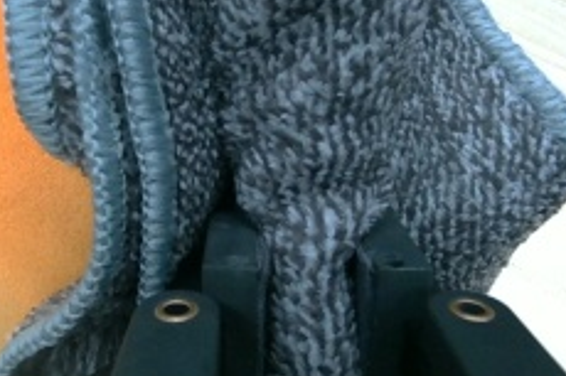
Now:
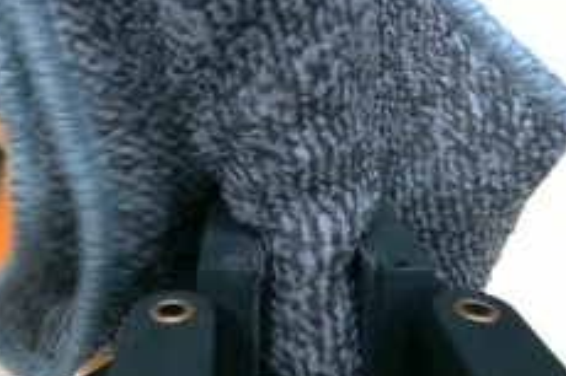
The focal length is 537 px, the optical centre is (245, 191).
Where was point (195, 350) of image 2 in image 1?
on the gripper
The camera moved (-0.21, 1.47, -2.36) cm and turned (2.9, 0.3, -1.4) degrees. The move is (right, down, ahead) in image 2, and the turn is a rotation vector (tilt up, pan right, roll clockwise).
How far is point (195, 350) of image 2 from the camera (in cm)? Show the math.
Same point in image 1: it moves with the camera, so can't triangulate
Estimated depth ≈ 6.2 cm
